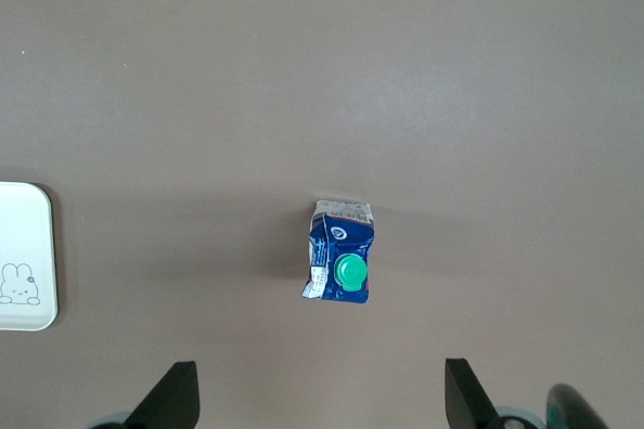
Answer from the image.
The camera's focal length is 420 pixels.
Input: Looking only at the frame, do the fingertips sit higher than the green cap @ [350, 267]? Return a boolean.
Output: False.
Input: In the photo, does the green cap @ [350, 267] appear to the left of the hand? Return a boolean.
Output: False
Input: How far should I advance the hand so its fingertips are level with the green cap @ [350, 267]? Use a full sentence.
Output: Counting only the direction the gripper points, the green cap @ [350, 267] is ahead of the jaw tips by 0.253 metres.
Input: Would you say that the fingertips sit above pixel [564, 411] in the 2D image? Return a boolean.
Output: True.
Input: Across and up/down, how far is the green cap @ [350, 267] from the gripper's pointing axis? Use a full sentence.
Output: The alignment correction needed for the green cap @ [350, 267] in gripper coordinates is 0.014 metres right and 0.022 metres down.
